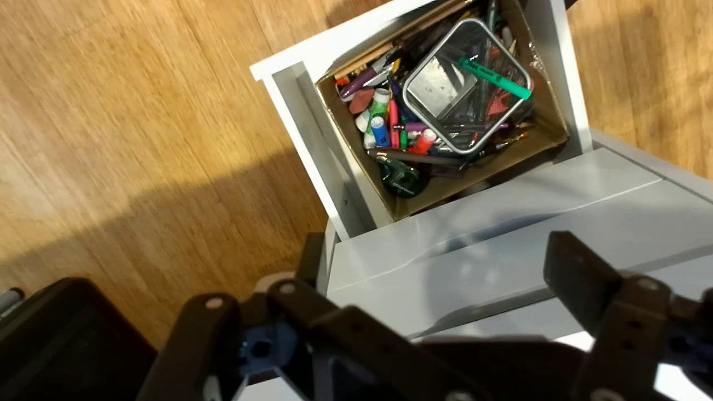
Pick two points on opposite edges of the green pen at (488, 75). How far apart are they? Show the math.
Actual size: about 9.6 cm
Edges: (459, 60), (530, 96)
Apparent size = sqrt((530 - 459)^2 + (96 - 60)^2) = 80 px
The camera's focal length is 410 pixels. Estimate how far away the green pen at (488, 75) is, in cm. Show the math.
Distance from the camera = focal length * actual size / apparent size = 410 * 9.6 / 80 = 49.2 cm
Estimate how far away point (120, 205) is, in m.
1.025
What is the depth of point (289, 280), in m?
0.118
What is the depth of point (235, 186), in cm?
98.9
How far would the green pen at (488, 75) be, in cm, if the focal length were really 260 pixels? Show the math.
Distance from the camera = focal length * actual size / apparent size = 260 * 9.6 / 80 = 31.2 cm
